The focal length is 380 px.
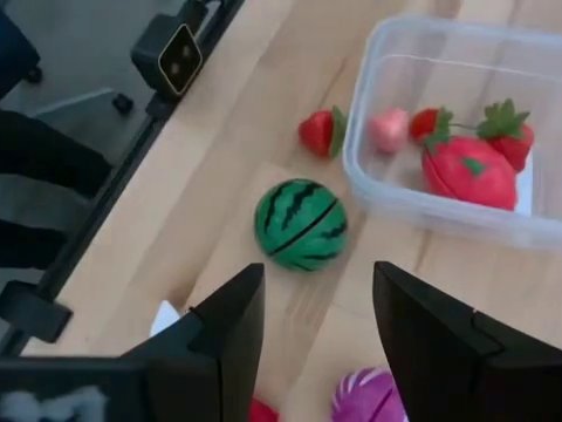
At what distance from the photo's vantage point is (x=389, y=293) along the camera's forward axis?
9.1 cm

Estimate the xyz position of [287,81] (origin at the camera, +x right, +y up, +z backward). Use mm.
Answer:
(5, 111, -325)

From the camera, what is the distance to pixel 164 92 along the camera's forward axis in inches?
12.25

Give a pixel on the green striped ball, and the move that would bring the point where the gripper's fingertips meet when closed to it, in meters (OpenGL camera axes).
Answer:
(301,223), offset (0.001, 0.012, -0.116)

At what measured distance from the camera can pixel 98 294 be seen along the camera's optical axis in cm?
28.1

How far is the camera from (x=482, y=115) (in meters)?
0.302

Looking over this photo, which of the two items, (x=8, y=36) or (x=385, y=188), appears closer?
(x=385, y=188)

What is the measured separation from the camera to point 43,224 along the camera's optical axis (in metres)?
1.115

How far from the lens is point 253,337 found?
84 mm

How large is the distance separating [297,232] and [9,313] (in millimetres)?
219

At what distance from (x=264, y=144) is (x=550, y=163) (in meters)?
0.221

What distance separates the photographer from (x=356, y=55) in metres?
0.328

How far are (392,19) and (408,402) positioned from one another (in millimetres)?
222

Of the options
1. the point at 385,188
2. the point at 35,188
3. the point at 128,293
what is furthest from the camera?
the point at 35,188

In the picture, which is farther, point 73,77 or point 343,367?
point 73,77

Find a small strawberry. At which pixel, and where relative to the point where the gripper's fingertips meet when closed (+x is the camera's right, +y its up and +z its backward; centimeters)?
(508, 127), offset (14.9, 7.8, -15.6)

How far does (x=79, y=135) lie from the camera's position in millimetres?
1217

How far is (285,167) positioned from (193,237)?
8.9 cm

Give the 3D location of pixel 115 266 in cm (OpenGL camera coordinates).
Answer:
(-12.5, -4.2, -28.6)
